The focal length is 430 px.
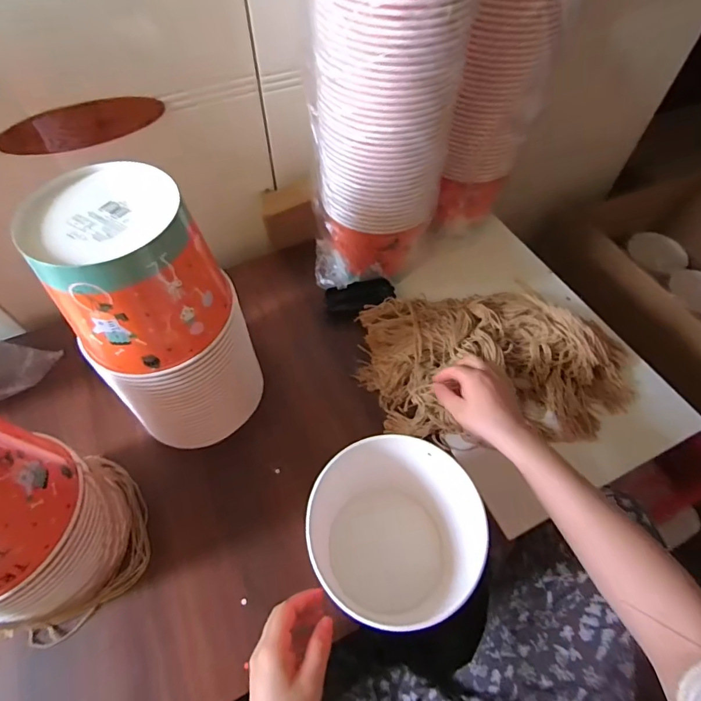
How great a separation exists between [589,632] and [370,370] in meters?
0.40

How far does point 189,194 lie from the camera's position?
897 mm

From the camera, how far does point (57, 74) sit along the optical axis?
0.75 m

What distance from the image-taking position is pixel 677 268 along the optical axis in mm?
1321

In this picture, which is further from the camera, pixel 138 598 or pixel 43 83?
pixel 43 83

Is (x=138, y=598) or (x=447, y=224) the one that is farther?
(x=447, y=224)

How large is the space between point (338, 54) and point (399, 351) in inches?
14.24

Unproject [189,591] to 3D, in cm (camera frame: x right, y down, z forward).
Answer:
(-17.7, 26.4, 47.4)

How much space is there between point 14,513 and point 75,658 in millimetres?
190

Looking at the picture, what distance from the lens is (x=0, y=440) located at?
35.7cm

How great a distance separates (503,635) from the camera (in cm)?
53.1

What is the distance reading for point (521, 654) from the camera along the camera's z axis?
518mm

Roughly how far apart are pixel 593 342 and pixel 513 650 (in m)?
0.41

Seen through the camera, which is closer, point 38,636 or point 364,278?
point 38,636

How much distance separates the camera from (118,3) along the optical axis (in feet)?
2.52

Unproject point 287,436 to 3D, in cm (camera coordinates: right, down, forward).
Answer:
(-8.5, 11.5, 58.0)

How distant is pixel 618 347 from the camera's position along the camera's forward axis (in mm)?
657

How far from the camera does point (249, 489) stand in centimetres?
54.9

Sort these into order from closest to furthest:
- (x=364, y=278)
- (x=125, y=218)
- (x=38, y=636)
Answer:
(x=125, y=218) < (x=38, y=636) < (x=364, y=278)

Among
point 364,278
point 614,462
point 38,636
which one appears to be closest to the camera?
point 38,636

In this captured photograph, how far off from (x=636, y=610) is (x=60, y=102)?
107.0 centimetres

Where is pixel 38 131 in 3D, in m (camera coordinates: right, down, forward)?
(-0.386, -0.271, 0.535)

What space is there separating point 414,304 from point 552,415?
0.25 m
